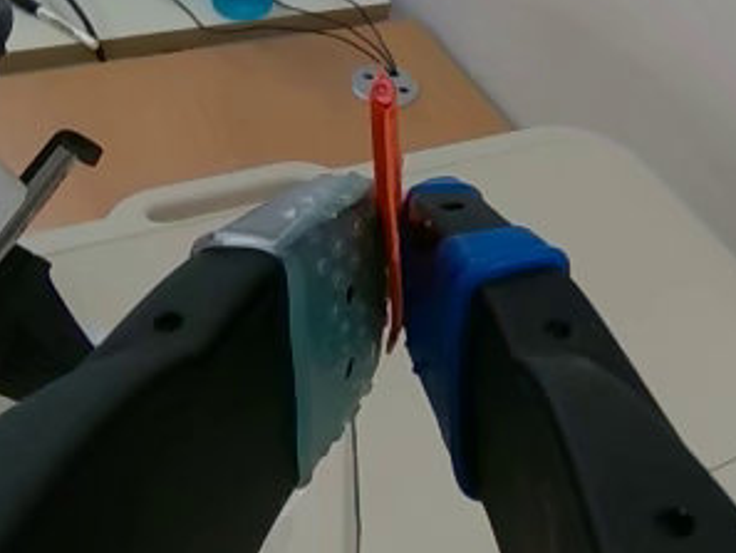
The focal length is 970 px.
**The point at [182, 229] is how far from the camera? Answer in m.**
around 0.566 m

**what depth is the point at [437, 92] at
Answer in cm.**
around 106.0 cm

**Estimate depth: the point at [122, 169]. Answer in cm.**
around 91.8 cm

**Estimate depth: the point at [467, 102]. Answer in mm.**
around 1057 mm

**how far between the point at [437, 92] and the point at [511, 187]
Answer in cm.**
around 45.9 cm

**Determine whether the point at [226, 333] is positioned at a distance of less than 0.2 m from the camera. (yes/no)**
yes

